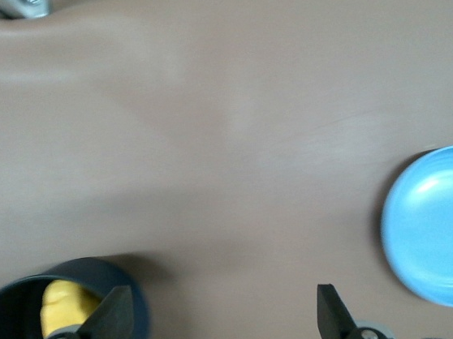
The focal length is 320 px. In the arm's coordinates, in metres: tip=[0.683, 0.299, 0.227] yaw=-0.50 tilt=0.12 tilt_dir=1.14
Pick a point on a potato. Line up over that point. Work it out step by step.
Potato: pixel (69, 307)
Where the gripper would land: (237, 224)
Offset right in the image ≈ -0.186 m
Offset up in the image ≈ -0.085 m
Image right, in the arm's axes = (cos(yaw), sin(yaw)) = (cos(-0.50), sin(-0.50)) = (0.878, -0.479)
Image up, in the arm's axes = (-sin(yaw), cos(yaw)) = (0.479, 0.878)
Move = offset right × image right + offset up × image up = -0.186 × (0.878, -0.479) + (-0.085) × (0.479, 0.878) = (-0.204, 0.014) m
Goal = tip + move = (0.683, 0.299) + (-0.204, 0.014) = (0.479, 0.313) m
Distance to move = √((-0.204)² + 0.014²) = 0.204 m
Lined up before moving (within 0.02 m)? 0.204 ≥ 0.02, so no
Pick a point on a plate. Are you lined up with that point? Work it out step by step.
Plate: pixel (447, 225)
Where the gripper would land: (237, 224)
Offset right in the image ≈ 0.267 m
Offset up in the image ≈ -0.005 m
Image right, in the arm's axes = (cos(yaw), sin(yaw)) = (cos(-0.50), sin(-0.50)) = (0.878, -0.479)
Image up, in the arm's axes = (-sin(yaw), cos(yaw)) = (0.479, 0.878)
Move = offset right × image right + offset up × image up = 0.267 × (0.878, -0.479) + (-0.005) × (0.479, 0.878) = (0.232, -0.132) m
Goal = tip + move = (0.683, 0.299) + (0.232, -0.132) = (0.915, 0.167) m
Distance to move = √(0.232² + (-0.132)²) = 0.267 m
Lined up (within 0.02 m)? 0.267 ≥ 0.02, so no
